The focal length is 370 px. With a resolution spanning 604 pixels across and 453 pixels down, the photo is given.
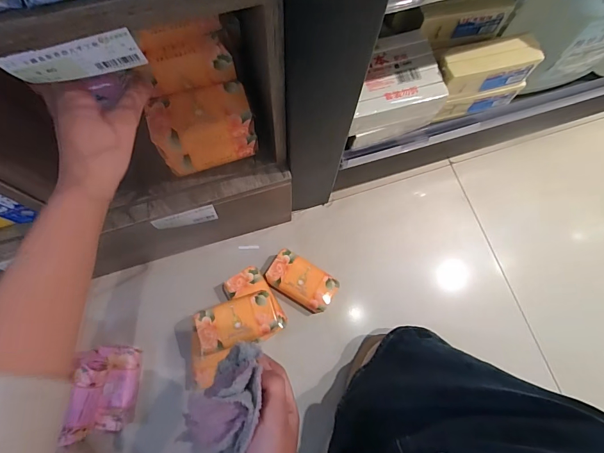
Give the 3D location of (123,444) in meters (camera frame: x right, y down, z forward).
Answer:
(-0.299, 0.365, 0.626)

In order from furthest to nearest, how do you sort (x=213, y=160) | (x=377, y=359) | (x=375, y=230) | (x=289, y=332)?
1. (x=375, y=230)
2. (x=289, y=332)
3. (x=377, y=359)
4. (x=213, y=160)

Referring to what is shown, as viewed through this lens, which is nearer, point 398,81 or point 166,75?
point 166,75

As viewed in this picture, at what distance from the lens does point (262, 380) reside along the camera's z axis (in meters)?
0.32

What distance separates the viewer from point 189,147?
17.87 inches

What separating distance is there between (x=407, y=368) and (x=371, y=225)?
1.155 ft

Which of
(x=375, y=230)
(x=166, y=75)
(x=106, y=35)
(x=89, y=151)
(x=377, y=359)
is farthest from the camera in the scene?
(x=375, y=230)

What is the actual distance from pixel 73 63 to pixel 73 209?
0.350 feet

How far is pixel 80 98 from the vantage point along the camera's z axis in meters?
0.29

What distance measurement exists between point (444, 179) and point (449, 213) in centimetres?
7.1

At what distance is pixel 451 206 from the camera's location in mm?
751

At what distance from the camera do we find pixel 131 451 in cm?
62.6

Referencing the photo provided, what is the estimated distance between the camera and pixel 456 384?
393 mm

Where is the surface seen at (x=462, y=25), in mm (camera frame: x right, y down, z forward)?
(240, -301, 545)

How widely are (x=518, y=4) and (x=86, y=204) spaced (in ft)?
2.14

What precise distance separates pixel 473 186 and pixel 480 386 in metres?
0.76

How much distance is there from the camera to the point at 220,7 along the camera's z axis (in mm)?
253

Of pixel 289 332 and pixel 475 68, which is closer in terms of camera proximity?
pixel 475 68

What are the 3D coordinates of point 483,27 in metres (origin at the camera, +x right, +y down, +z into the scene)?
(0.278, -0.304, 0.559)

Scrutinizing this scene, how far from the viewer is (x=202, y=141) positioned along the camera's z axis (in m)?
0.45

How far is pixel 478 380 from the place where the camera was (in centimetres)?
37.6

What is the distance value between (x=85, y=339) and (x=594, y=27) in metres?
0.93

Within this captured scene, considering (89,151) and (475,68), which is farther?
(475,68)
